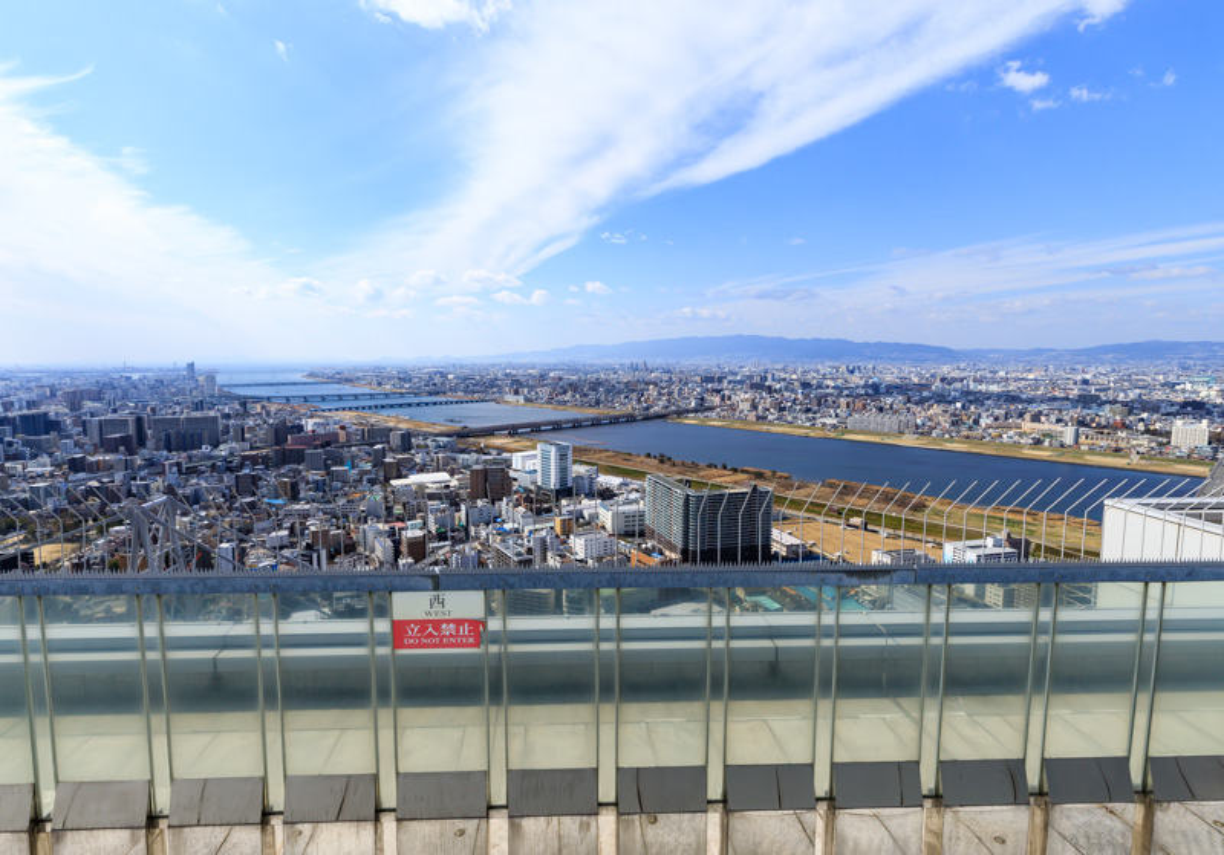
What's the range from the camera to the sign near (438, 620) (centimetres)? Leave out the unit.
364.9
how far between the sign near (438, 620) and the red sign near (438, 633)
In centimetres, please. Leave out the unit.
7.4
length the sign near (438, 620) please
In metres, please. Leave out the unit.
0.456
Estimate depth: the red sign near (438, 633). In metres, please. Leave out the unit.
3.663
